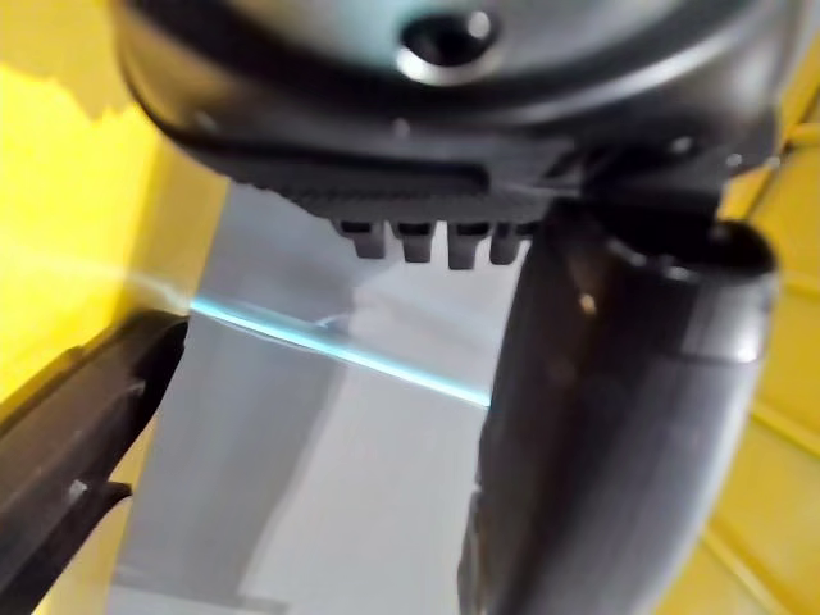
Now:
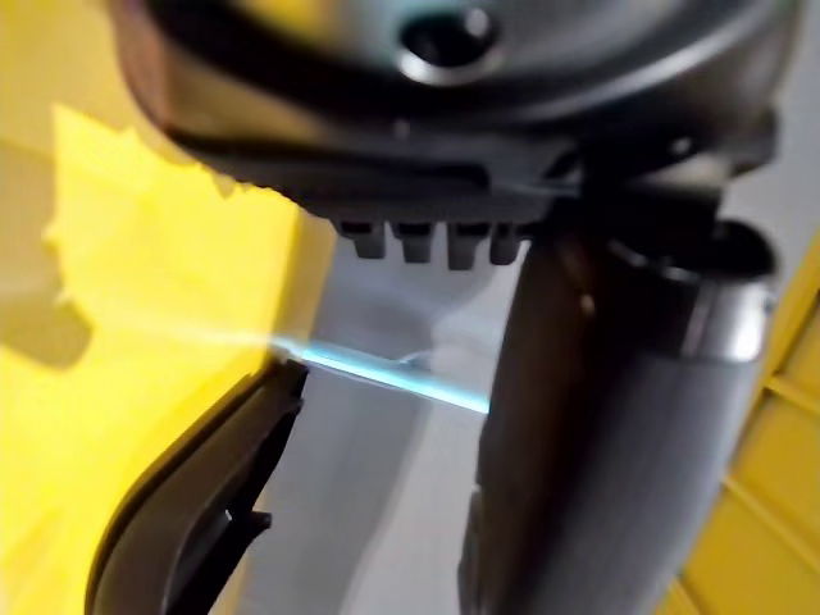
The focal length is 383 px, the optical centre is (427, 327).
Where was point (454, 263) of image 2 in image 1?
on the gripper
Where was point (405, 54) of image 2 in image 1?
moved
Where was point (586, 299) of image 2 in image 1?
on the gripper
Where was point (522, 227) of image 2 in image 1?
on the gripper
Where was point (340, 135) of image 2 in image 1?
on the gripper
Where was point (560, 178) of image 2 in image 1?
on the gripper
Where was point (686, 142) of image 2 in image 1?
on the gripper
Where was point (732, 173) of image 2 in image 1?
on the gripper
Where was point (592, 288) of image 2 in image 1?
on the gripper
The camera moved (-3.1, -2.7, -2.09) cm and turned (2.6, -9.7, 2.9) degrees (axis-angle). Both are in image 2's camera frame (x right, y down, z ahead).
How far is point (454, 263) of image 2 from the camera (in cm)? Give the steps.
In image 1: it moves with the camera, so can't triangulate
Estimated depth ≈ 12.9 cm
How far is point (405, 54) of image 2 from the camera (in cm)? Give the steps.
In image 1: it moved, so can't triangulate
Estimated depth ≈ 4.4 cm
